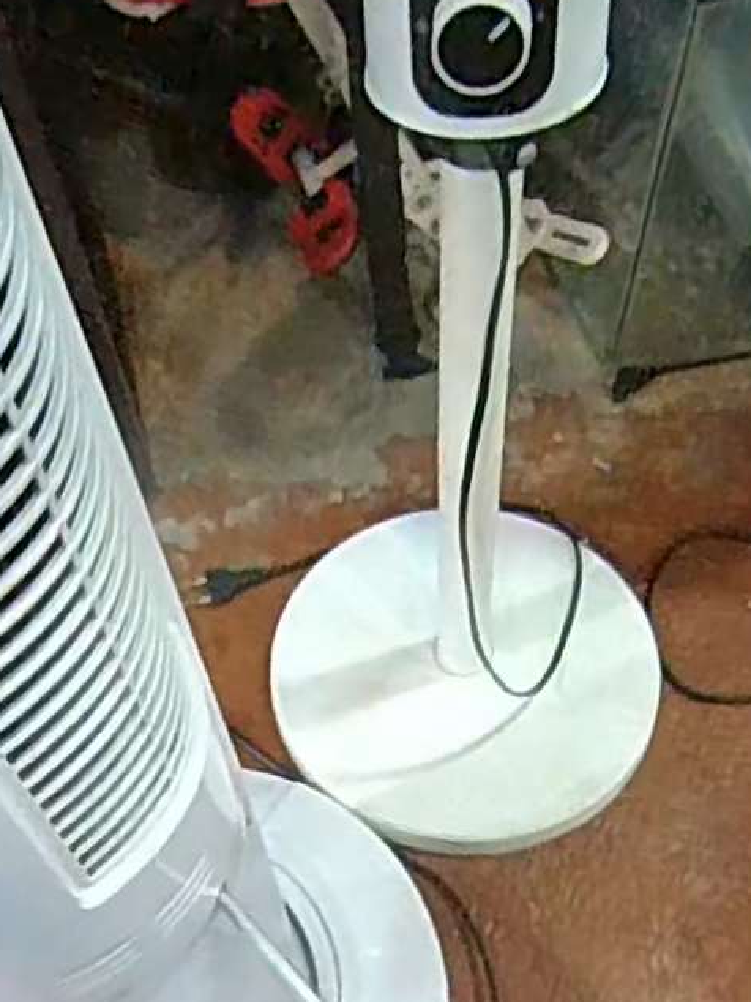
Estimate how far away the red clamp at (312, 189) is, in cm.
100.0
